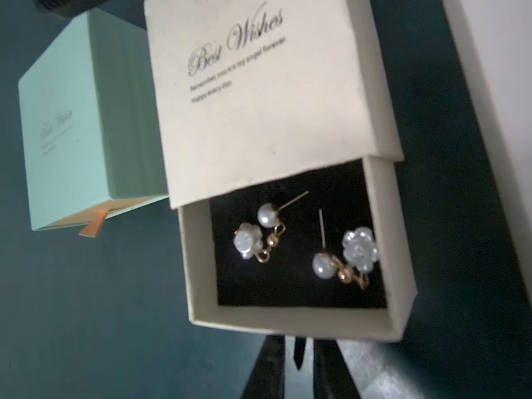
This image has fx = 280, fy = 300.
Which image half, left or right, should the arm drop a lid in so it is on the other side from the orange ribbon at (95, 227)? right
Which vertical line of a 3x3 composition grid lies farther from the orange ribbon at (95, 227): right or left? right
